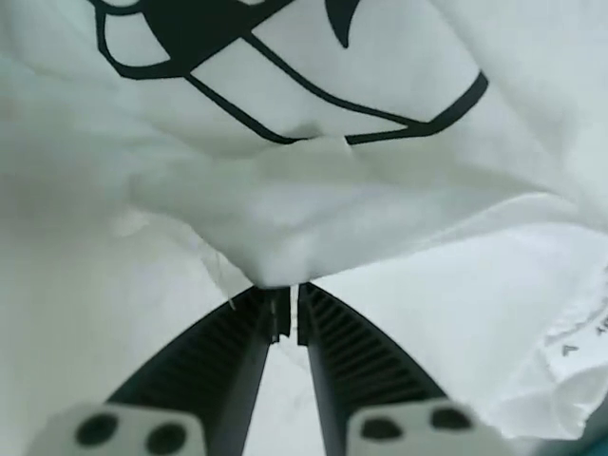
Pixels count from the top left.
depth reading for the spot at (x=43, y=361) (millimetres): 177
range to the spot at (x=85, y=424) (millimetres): 72
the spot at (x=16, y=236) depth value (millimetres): 149
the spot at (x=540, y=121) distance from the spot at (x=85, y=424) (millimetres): 141
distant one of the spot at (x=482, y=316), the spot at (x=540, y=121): spot at (x=482, y=316)
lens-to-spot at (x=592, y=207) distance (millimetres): 143
